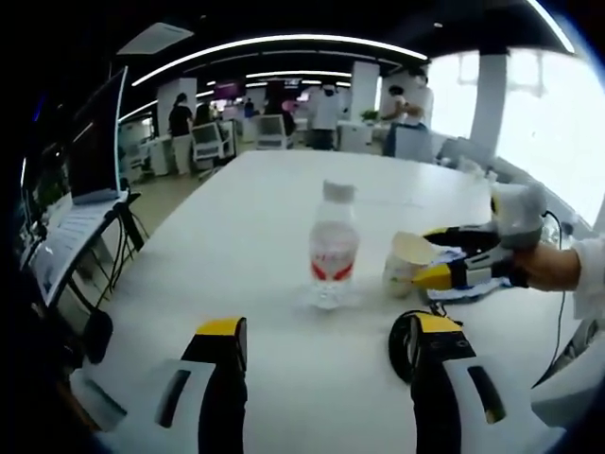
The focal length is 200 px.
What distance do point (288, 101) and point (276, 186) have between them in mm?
2919

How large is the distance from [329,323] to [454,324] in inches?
7.93

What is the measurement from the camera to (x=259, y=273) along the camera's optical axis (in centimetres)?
31.5

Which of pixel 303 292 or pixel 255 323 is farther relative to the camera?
pixel 303 292

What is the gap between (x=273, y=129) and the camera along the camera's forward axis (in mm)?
2335

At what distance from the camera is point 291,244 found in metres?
0.383

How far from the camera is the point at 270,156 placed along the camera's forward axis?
0.907 meters

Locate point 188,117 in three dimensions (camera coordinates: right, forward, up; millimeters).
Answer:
(-2029, 2152, 1750)

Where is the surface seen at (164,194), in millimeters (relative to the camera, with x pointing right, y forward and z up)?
(-2310, 2229, 573)

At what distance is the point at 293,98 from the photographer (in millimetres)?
2711

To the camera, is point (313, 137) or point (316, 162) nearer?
point (316, 162)

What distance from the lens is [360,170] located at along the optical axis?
2.555ft

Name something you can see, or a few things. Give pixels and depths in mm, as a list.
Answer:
- bottle [330, 248]: 204 mm
- cup [408, 262]: 244 mm

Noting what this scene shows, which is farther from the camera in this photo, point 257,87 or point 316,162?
point 257,87

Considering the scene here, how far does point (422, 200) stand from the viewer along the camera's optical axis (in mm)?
599

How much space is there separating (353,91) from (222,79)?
350.6 centimetres

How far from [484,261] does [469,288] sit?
16.2 centimetres

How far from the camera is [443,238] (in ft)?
0.888
